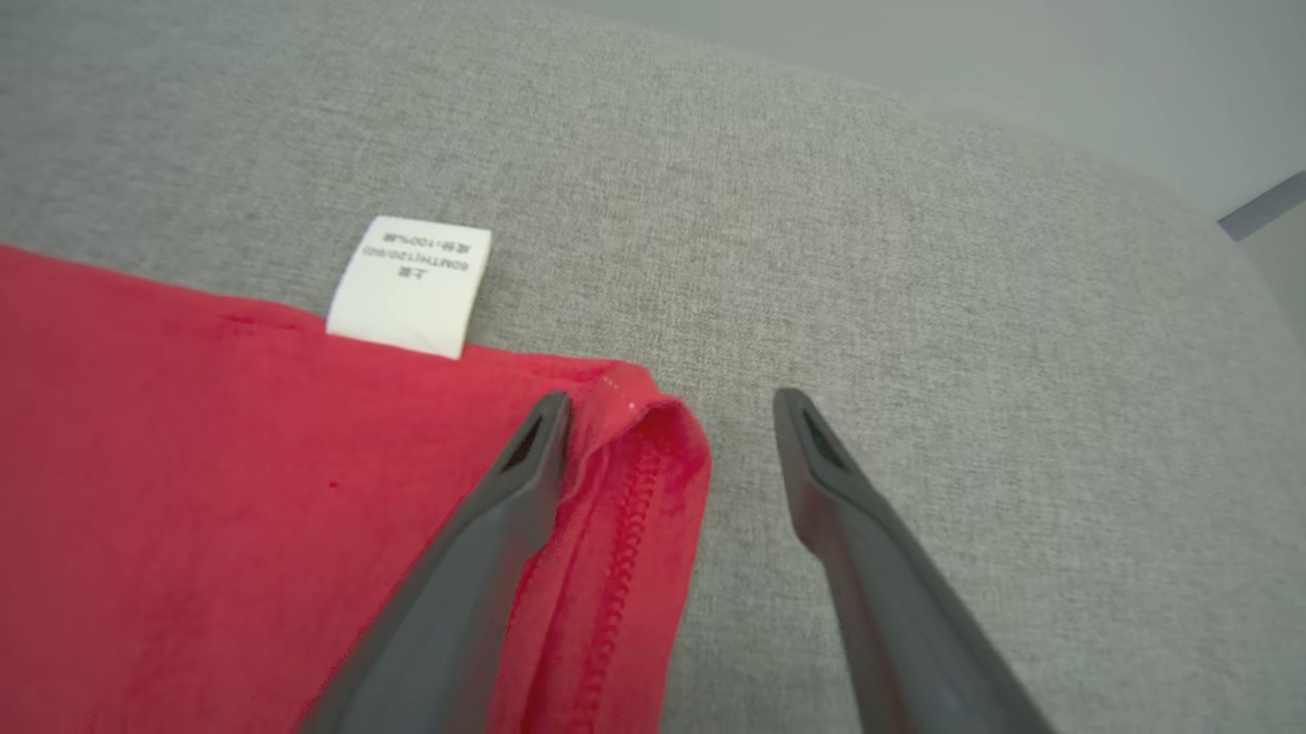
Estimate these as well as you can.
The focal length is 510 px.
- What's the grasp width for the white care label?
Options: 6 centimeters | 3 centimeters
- 3 centimeters
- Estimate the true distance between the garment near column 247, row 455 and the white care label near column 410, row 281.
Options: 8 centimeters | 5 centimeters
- 5 centimeters
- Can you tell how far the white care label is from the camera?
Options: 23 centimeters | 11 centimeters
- 11 centimeters
